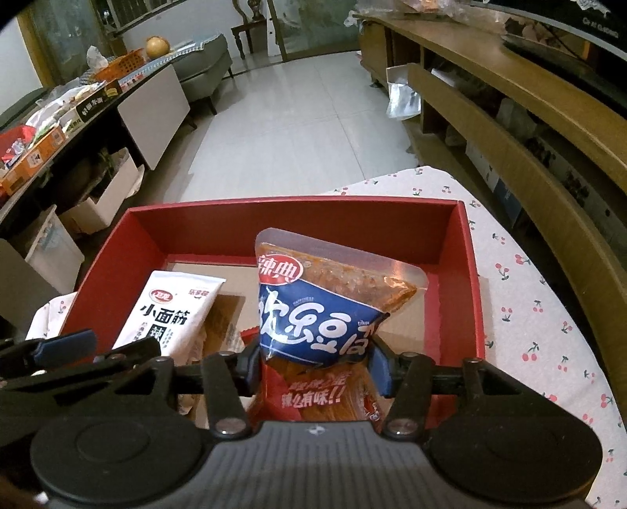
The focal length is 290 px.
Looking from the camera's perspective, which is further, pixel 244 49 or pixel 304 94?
pixel 244 49

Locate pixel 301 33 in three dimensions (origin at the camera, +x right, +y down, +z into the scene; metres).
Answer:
(-0.116, -1.951, 1.779)

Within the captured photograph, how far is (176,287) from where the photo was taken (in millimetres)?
211

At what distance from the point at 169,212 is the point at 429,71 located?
51.2 cm

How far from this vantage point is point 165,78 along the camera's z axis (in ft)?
2.949

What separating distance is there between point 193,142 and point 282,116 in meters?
0.412

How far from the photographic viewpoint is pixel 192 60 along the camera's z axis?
100.9 centimetres

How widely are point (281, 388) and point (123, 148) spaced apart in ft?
2.979

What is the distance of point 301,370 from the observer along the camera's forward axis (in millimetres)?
114

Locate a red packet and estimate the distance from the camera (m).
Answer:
[314, 396], 0.117 m

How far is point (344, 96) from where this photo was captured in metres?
1.154

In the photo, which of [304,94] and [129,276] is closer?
[129,276]

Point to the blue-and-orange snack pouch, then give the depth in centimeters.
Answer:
[318,309], 11.4 centimeters

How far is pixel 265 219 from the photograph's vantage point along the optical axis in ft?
0.691

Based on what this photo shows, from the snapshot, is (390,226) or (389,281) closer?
(389,281)

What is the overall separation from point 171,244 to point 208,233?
0.175 feet

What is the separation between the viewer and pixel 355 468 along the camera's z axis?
0.044 m

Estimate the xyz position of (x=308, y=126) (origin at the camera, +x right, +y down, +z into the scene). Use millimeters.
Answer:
(-29, -556, 1007)

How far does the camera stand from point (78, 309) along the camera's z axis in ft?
0.586
